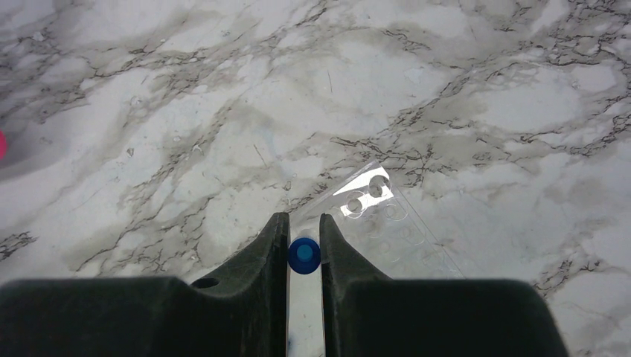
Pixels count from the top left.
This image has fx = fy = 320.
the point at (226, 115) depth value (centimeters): 26.7
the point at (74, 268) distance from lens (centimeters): 25.4
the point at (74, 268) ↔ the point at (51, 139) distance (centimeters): 11.3
